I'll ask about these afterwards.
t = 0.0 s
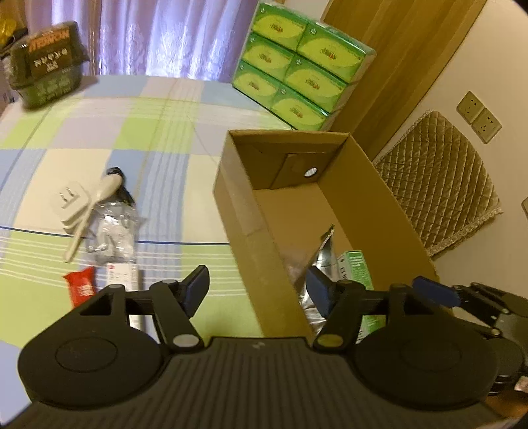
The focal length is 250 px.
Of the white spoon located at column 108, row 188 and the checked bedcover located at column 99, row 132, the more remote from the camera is the checked bedcover.
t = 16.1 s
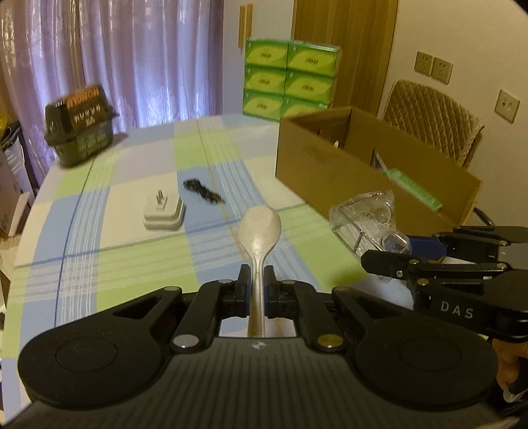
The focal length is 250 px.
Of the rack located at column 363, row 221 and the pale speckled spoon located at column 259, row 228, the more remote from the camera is the rack.
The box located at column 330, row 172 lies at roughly 35.6 cm from the camera.
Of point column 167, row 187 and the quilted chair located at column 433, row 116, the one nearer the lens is point column 167, row 187.
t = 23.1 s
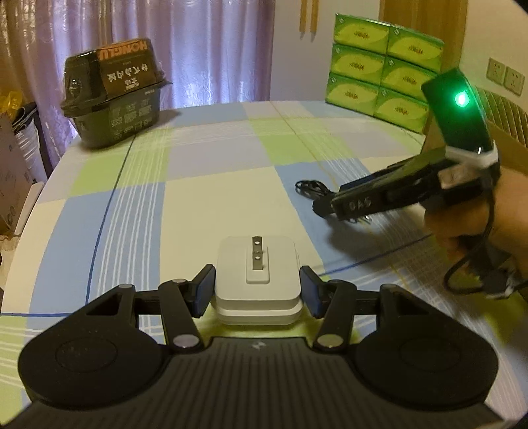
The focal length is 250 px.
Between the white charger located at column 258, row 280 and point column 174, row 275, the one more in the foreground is the white charger located at column 258, row 280.
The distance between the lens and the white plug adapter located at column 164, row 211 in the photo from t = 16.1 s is 36.0 cm.
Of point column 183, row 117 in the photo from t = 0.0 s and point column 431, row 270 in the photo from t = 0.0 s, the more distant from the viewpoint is point column 183, row 117 in the photo from t = 0.0 s.
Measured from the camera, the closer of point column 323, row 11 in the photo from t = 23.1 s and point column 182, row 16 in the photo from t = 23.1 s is point column 323, row 11 in the photo from t = 23.1 s.
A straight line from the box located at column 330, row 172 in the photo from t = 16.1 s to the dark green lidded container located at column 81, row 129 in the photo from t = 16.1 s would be 54.7 cm long.
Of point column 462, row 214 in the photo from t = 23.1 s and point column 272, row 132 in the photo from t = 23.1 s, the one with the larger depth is point column 272, row 132 in the photo from t = 23.1 s.
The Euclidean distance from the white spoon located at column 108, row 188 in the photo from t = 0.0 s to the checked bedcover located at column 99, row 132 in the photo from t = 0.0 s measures 16.7 cm.
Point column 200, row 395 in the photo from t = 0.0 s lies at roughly 3.9 cm from the camera.
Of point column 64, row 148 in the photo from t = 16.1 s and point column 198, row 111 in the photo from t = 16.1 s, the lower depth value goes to point column 64, row 148 in the photo from t = 16.1 s.
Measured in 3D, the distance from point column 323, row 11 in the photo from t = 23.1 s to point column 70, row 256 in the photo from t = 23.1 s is 101.5 cm.
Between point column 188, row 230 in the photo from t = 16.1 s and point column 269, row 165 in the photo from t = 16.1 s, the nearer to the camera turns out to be point column 188, row 230 in the photo from t = 16.1 s.
